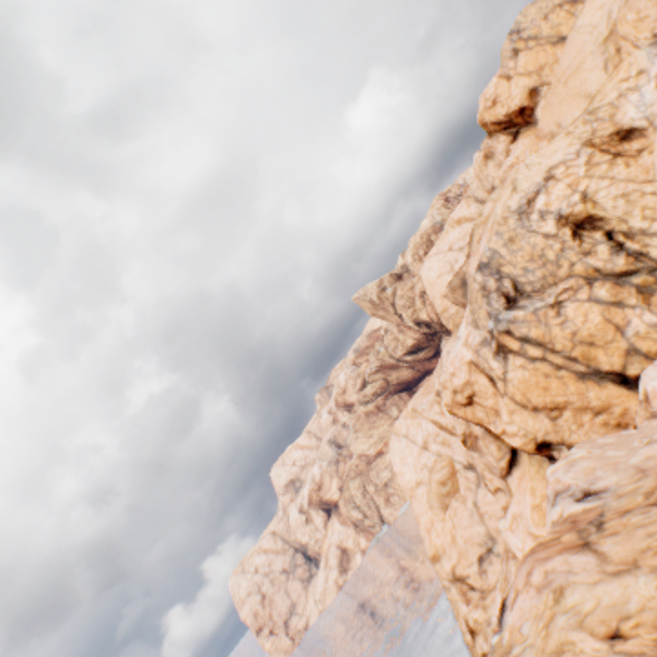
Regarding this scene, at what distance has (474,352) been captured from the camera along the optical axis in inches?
1625

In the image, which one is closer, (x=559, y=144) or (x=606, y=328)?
(x=606, y=328)

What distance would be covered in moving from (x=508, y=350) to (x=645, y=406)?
454 inches

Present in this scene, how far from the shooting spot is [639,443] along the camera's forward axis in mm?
24283

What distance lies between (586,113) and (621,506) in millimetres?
27129

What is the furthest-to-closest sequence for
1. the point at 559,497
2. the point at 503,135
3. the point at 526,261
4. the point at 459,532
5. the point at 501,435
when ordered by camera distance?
the point at 459,532
the point at 503,135
the point at 501,435
the point at 526,261
the point at 559,497

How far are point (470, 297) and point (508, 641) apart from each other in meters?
27.1

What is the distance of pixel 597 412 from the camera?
3681cm

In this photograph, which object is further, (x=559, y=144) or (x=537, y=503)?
(x=537, y=503)

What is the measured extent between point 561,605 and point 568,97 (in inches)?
1525

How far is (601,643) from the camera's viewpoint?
50.2 feet

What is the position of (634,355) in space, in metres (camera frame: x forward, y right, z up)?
(33.61, 17.17, -1.27)

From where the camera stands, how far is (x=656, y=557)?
1655cm

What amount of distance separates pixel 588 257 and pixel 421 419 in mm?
34765

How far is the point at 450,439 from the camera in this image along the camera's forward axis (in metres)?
61.5

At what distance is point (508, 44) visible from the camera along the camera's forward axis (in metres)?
56.3

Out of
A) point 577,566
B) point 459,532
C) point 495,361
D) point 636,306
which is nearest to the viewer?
point 577,566

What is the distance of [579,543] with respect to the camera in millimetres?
19026

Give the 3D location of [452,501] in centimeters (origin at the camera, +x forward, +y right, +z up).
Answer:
(6389, 1316, -1761)

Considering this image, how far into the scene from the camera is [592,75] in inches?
1598

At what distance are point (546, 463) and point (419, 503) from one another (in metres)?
26.0

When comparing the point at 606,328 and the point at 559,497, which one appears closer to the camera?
the point at 559,497

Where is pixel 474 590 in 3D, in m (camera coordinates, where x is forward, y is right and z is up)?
(62.34, 14.81, -25.82)
